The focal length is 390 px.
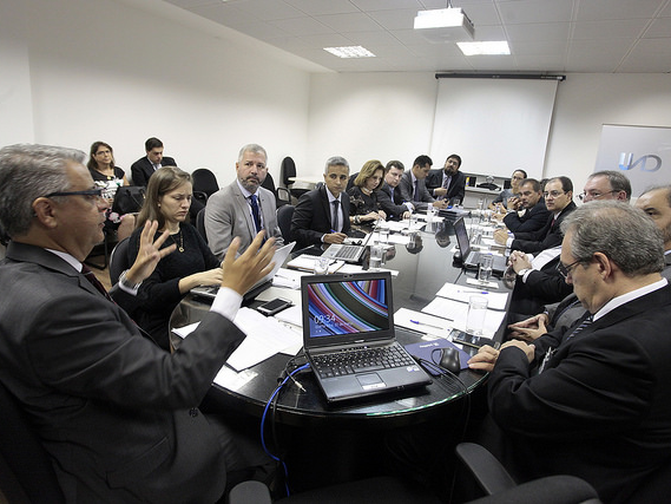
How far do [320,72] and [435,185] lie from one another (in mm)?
3778

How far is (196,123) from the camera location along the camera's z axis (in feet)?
20.2

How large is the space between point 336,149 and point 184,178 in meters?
6.91

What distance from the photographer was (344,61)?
7.03m

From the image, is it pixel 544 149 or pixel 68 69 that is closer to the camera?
pixel 68 69

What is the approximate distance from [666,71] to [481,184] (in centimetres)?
304

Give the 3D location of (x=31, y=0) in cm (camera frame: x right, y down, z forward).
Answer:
(-302, -250, 396)

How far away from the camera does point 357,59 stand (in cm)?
680

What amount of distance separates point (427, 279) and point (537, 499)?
5.67 ft

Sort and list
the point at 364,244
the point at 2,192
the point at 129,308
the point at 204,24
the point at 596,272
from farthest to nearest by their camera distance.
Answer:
the point at 204,24, the point at 364,244, the point at 129,308, the point at 596,272, the point at 2,192

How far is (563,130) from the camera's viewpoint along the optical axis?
22.1ft

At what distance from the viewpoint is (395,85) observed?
7706mm

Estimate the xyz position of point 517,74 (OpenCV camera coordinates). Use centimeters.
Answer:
(308, -299, 663)

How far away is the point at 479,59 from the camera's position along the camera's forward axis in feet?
19.9

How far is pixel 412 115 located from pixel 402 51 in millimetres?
1862

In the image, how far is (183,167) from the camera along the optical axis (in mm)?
6045

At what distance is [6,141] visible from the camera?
3731 mm

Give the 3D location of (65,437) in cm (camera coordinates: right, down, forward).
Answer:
(-57, 39, 85)

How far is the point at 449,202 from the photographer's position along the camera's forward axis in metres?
6.46

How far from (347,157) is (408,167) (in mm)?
1397

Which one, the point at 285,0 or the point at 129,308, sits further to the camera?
the point at 285,0

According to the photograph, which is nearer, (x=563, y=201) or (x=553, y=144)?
(x=563, y=201)

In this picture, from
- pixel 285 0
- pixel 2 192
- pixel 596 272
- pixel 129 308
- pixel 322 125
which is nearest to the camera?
pixel 2 192
